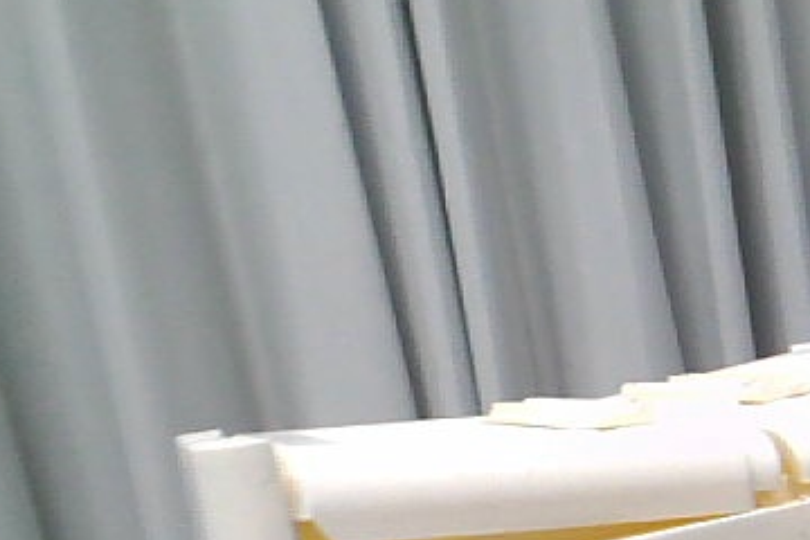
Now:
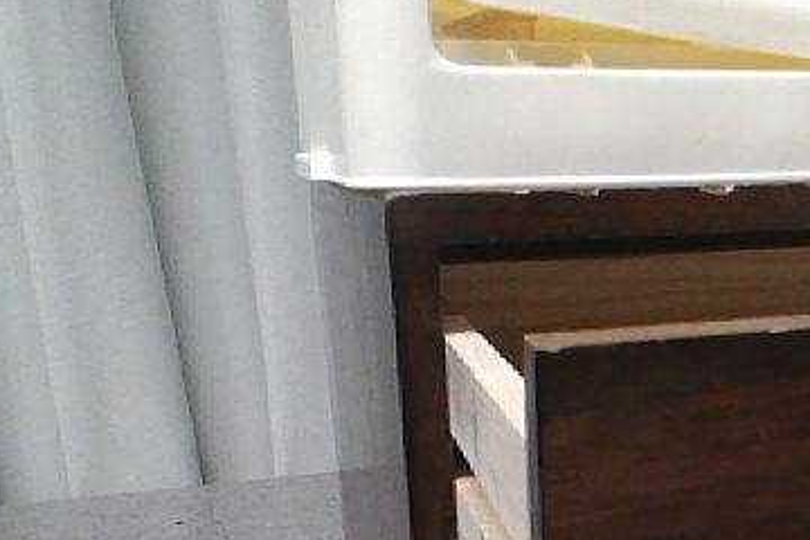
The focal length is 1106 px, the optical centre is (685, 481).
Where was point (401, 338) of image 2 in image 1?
out of view
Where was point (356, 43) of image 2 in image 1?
out of view
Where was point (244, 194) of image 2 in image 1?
out of view
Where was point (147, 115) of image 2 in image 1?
[54, 510]
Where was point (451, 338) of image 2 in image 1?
out of view
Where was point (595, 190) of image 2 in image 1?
out of view
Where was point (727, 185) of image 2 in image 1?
out of view
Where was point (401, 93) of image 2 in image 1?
out of view
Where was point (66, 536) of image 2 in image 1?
out of view
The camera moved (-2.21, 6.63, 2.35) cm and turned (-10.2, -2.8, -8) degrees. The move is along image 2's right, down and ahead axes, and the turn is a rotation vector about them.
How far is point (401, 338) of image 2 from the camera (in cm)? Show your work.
Same point in image 1: out of view, so can't triangulate
Depth ~ 27.0 cm
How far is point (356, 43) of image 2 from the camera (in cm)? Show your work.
Same point in image 1: out of view, so can't triangulate
Depth ~ 26.3 cm
